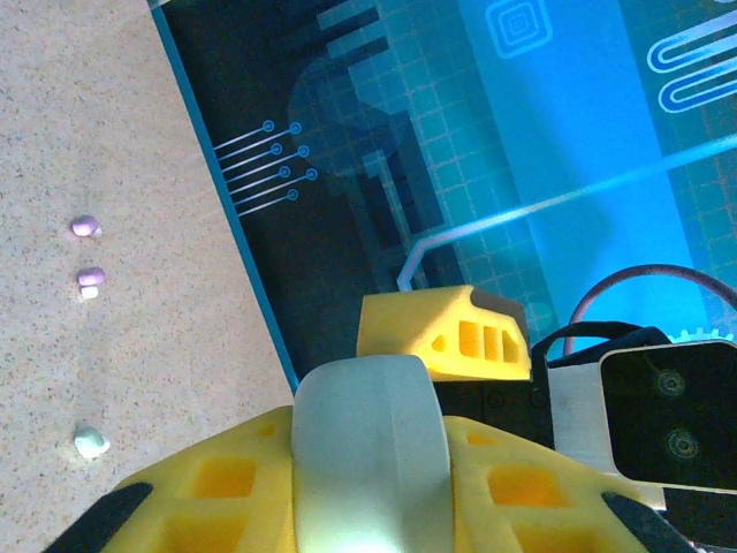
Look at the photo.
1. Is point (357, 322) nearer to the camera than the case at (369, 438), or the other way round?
case at (369, 438)
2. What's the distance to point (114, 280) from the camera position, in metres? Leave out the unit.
0.405
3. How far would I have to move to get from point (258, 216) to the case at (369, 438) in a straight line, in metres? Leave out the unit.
0.667
